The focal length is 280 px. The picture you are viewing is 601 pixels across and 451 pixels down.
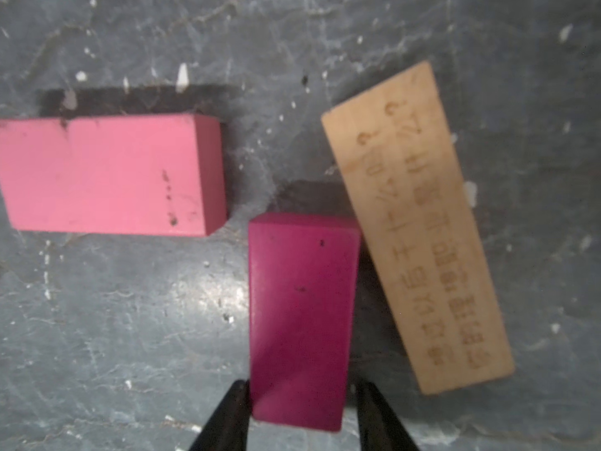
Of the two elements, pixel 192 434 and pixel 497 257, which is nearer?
pixel 497 257

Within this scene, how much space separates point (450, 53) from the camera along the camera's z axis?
6.9 centimetres

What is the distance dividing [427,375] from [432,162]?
5.3cm

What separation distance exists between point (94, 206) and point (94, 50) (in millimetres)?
42

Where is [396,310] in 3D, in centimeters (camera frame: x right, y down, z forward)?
(2.5, 2.1, 7.2)

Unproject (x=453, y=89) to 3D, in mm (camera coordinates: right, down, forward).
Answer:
(39, -32, 71)

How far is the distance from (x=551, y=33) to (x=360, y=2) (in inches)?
1.78

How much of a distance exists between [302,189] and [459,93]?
0.153 ft

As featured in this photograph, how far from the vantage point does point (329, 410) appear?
0.08 metres

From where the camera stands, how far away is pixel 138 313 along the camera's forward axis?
0.10m

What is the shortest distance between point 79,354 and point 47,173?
72 millimetres

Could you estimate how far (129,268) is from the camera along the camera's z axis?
0.10 metres

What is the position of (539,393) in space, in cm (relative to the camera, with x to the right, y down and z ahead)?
(7.7, 5.0, 8.6)

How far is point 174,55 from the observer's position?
0.261 feet

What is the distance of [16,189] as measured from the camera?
0.262 ft

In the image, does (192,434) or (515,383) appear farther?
(192,434)

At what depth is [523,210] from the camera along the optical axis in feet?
0.24

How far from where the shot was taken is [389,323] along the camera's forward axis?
88mm

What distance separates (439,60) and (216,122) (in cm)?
6.0

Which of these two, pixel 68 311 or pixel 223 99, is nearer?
pixel 223 99

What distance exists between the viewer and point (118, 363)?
4.29 inches
